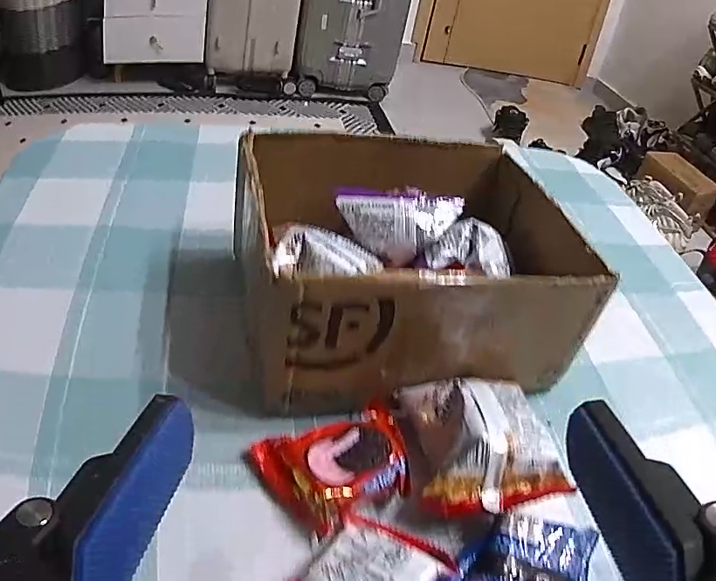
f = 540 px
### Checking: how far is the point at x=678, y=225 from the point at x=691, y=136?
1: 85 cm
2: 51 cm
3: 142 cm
2

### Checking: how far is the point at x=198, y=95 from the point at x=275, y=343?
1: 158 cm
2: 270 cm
1

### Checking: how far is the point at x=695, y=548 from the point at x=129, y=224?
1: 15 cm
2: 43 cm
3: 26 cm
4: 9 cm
2

